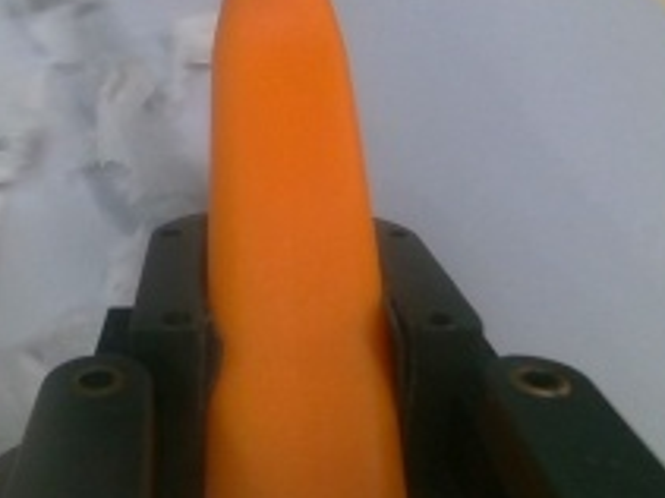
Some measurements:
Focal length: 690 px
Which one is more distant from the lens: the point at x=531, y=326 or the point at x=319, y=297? The point at x=531, y=326.
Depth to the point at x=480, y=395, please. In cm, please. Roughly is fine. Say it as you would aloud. Seven centimetres.
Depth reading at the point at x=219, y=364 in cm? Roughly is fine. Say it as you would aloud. Eight centimetres.
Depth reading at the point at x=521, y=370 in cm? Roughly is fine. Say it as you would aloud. Seven centimetres.
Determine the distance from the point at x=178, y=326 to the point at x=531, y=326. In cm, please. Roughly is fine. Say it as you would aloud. Twelve centimetres.
